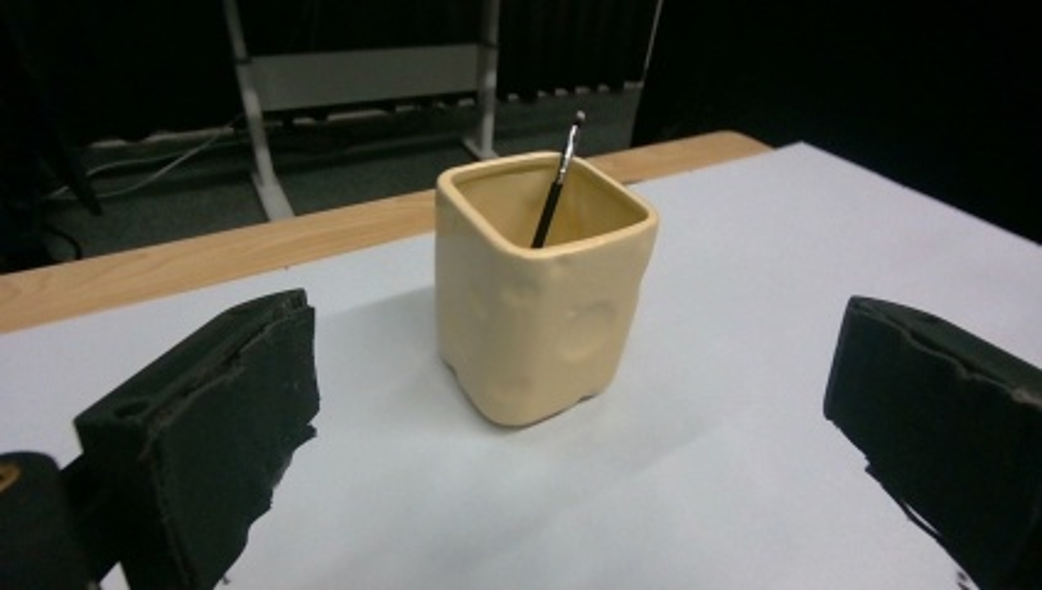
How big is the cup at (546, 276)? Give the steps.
True size ~ 13.5 cm
Edge pixels: (546, 153), (546, 416)
Size in the image = 416 - 153 = 263 px
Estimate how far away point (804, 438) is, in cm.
28.8
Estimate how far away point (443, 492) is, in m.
0.244
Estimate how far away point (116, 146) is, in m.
1.815
